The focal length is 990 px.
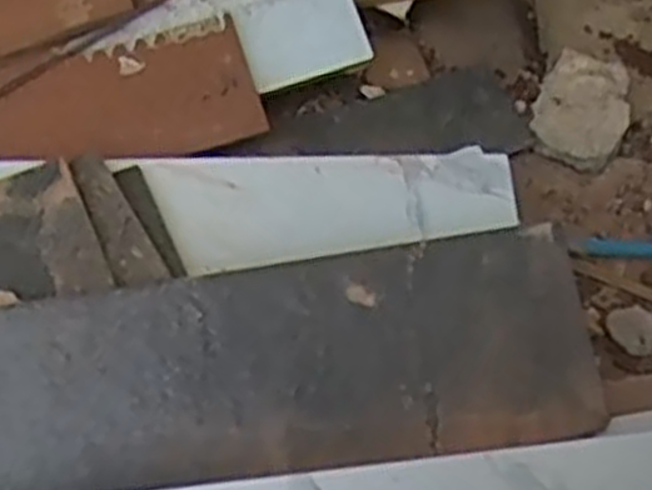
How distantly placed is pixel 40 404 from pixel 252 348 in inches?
3.57

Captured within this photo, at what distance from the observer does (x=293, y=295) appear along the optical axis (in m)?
0.441

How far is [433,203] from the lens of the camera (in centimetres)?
50.0

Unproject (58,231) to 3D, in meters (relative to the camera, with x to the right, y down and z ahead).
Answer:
(-0.122, -0.006, 0.449)

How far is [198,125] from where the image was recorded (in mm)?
514

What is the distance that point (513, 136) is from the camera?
57.2cm

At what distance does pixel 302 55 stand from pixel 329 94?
0.179ft

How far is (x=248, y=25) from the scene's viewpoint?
0.532 metres

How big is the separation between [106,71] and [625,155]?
0.300 meters

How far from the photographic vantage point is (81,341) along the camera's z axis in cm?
41.8

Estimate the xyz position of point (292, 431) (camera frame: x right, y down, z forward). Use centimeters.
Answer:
(-1.4, 7.9, 42.5)

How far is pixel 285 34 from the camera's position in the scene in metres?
0.534

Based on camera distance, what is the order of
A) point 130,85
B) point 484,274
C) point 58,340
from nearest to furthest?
point 58,340 → point 484,274 → point 130,85

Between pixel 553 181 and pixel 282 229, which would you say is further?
pixel 553 181

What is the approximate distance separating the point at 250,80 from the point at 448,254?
5.75 inches

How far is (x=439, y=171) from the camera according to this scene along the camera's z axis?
50.6 cm

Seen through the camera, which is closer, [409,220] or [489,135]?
[409,220]

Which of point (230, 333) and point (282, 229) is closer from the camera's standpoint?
point (230, 333)

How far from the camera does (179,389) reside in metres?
0.422

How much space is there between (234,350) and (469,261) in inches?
4.55

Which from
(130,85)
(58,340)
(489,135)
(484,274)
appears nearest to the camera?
(58,340)

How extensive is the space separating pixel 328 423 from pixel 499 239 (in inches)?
4.60

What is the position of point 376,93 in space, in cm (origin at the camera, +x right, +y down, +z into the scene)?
(3.0, -9.0, 58.5)
